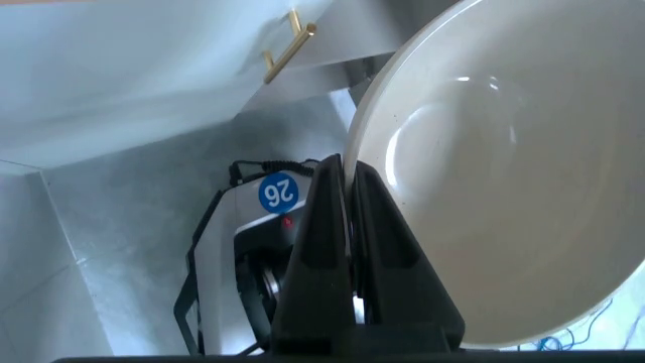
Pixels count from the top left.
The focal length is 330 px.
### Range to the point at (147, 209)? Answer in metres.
0.778m.

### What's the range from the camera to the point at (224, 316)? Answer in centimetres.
67.8cm.

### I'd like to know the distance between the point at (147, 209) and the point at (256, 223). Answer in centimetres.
29.1cm.

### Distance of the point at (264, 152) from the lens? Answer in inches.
35.5in.

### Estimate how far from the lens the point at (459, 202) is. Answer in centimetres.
17.1cm.

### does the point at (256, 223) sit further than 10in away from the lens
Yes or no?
Yes.

